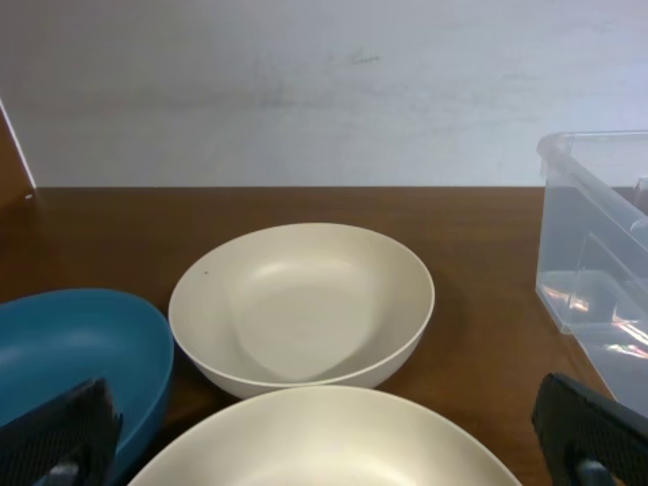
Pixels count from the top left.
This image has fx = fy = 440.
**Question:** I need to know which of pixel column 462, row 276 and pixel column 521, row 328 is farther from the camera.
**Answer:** pixel column 462, row 276

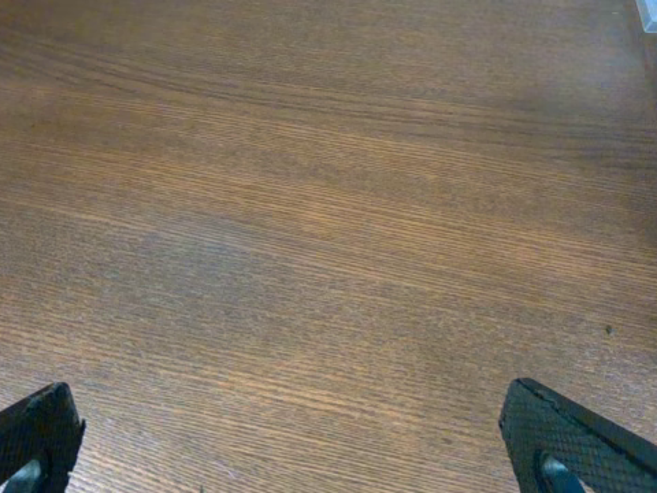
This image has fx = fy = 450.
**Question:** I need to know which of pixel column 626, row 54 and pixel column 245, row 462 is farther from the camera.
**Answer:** pixel column 626, row 54

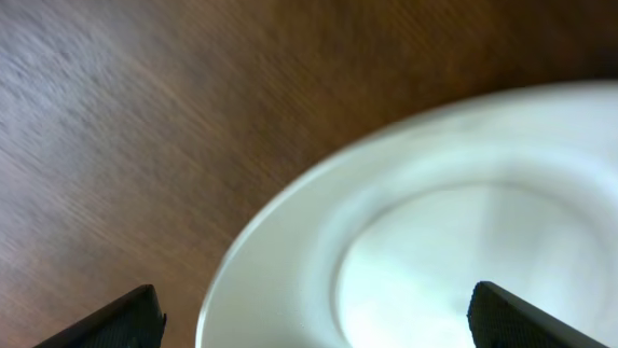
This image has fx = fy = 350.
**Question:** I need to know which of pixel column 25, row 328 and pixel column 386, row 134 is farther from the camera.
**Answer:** pixel column 25, row 328

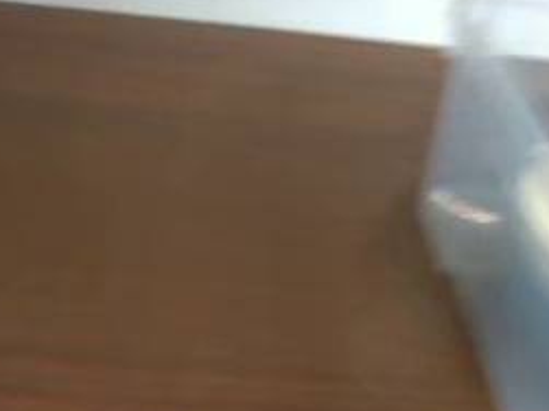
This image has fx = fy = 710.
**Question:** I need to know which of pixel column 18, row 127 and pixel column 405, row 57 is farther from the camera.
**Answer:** pixel column 405, row 57

